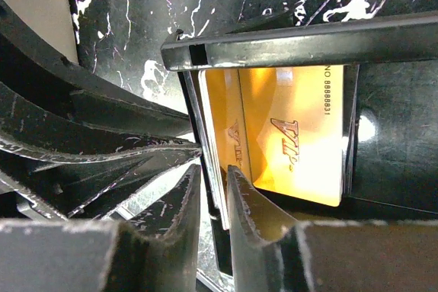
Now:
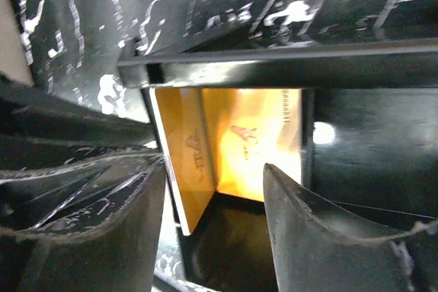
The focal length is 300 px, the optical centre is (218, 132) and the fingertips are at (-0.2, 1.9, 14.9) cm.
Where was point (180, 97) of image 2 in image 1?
[224, 86]
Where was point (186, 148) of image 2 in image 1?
[227, 138]
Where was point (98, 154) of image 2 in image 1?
[144, 144]
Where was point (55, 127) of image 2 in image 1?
[106, 113]
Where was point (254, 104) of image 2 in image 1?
[294, 95]
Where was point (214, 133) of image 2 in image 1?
[254, 125]
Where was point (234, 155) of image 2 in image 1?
[272, 149]
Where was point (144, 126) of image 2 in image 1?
[184, 118]
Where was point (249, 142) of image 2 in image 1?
[288, 136]
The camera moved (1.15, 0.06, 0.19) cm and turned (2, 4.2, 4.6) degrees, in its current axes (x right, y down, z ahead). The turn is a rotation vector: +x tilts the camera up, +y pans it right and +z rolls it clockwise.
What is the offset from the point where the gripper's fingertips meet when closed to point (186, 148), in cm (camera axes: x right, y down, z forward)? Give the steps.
Match in image 1: (227, 138)
Lens distortion: small
Without the rotation = (227, 138) rotated by (-2, -4.2, -4.6) degrees = (206, 149)
Disparity in x = 206 - 186 = 20 px
Pixels from centre = 206 - 218 = -12 px
Depth = (focal length * move right - pixels from centre * move ahead) / disparity = (300 * 1.15 - (-12) * 0.19) / 20 = (345 - (-2.28)) / 20 = 347.28 / 20 = 17.4 cm
Right of the camera = (x - centre x) * depth / focal length = (186 - 218) * 17.4 / 300 = -1.9 cm
Down from the camera = (y - centre y) * depth / focal length = (148 - 132) * 17.4 / 300 = 0.9 cm
Offset = (right, down, depth) - fingertips = (-1.9, 0.9, 17.4) - (-0.2, 1.9, 14.9) = (-1.7, -1.0, 2.5) cm
Between the fingers? no
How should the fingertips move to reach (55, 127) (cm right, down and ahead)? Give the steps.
Match in image 1: (106, 113)
Lens distortion: too large to triangulate
Estimated depth ~ 14.2 cm
Right of the camera = (x - centre x) * depth / focal length = (55 - 218) * 14.2 / 300 = -7.7 cm
Down from the camera = (y - centre y) * depth / focal length = (127 - 132) * 14.2 / 300 = -0.2 cm
Offset = (right, down, depth) - fingertips = (-7.7, -0.2, 14.2) - (-0.2, 1.9, 14.9) = (-7.5, -2.1, -0.7) cm
Between the fingers? no
